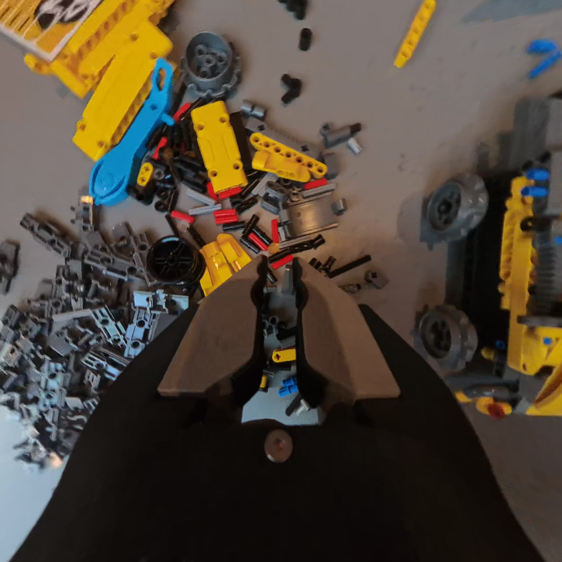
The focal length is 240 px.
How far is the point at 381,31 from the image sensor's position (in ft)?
0.526

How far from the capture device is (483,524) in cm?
4.1

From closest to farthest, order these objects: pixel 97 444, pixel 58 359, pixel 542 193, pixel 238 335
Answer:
pixel 97 444 → pixel 238 335 → pixel 542 193 → pixel 58 359

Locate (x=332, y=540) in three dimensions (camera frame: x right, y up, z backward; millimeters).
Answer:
(8, -42, -38)

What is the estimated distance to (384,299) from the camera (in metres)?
0.170

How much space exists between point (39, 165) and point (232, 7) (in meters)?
0.175

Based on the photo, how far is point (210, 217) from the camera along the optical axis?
0.557 ft

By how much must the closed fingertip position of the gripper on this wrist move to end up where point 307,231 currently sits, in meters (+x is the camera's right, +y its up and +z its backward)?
(0.019, 0.020, -0.013)

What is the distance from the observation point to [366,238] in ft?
0.551

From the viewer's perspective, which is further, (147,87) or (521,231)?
(147,87)

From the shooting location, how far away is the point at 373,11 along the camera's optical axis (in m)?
0.160

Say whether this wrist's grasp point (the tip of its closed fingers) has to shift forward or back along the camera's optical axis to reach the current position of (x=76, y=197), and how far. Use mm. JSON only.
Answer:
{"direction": "forward", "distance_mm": 18}

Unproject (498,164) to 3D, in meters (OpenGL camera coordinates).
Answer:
(0.150, 0.081, -0.163)

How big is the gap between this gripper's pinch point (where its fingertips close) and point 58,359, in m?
0.172

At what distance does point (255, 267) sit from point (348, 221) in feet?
0.283

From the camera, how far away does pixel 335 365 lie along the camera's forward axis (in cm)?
7.1

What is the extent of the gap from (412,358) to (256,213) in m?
0.133

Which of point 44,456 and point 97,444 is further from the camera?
point 44,456

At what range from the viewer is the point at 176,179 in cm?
16.8

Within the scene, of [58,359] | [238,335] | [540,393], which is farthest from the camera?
[58,359]

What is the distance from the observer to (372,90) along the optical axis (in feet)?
0.533

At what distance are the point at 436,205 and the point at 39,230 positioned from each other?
27.2 centimetres

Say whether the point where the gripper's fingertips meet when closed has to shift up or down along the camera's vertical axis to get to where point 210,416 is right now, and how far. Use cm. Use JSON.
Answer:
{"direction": "down", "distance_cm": 4.8}

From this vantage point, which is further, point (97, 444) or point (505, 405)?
point (505, 405)

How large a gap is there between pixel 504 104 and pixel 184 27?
22.5 centimetres

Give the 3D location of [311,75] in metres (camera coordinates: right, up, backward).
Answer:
(0.021, 0.142, -0.163)

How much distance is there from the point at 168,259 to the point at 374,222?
0.463 feet
